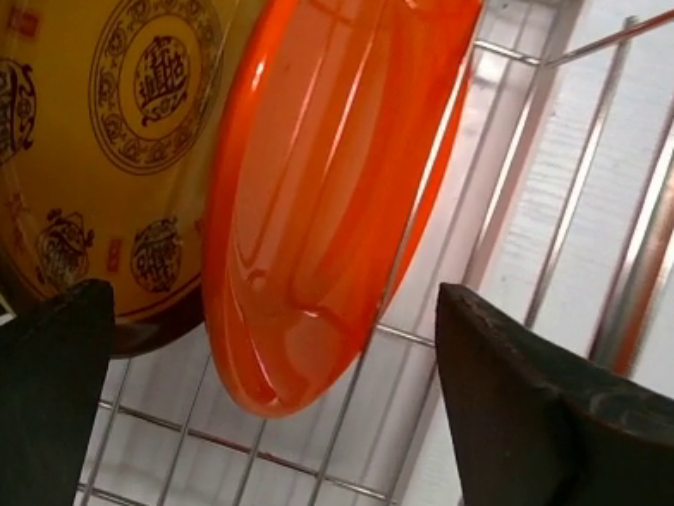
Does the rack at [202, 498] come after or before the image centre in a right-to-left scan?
After.
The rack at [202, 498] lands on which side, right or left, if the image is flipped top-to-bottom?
Left.
